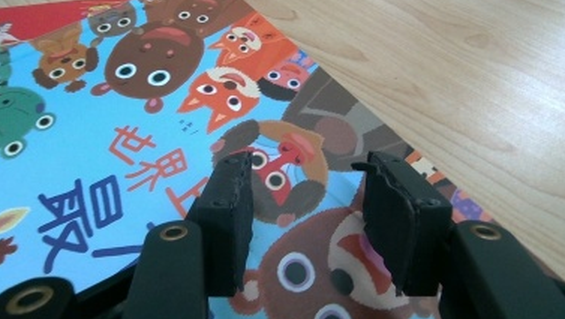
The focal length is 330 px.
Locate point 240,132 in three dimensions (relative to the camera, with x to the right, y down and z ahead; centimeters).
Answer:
(-1.6, -1.1, 12.7)

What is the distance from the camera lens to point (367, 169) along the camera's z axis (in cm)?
9.0

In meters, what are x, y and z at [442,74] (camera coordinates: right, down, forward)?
(0.086, -0.046, 0.173)

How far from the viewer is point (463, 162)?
14.6 cm

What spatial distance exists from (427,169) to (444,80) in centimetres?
7.6

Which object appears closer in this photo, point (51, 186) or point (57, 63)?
point (51, 186)

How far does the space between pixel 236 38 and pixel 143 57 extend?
1.71 inches

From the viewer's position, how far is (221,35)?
155 millimetres

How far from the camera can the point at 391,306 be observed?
97mm

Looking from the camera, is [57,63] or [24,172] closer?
[24,172]

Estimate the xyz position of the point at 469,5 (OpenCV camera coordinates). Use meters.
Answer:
(0.118, -0.097, 0.203)

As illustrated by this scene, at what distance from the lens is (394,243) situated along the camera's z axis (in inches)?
2.95

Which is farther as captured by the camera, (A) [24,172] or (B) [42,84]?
(B) [42,84]

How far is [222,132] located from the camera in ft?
0.42

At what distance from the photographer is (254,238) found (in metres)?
0.11

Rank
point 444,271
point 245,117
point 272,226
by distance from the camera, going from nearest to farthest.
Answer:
point 444,271, point 272,226, point 245,117

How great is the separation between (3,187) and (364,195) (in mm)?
125

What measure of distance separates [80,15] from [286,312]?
18.6 cm

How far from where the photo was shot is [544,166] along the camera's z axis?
145 millimetres

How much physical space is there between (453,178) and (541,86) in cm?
8.2

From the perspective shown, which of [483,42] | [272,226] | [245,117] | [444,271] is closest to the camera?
[444,271]

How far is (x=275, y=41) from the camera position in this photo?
0.15 metres
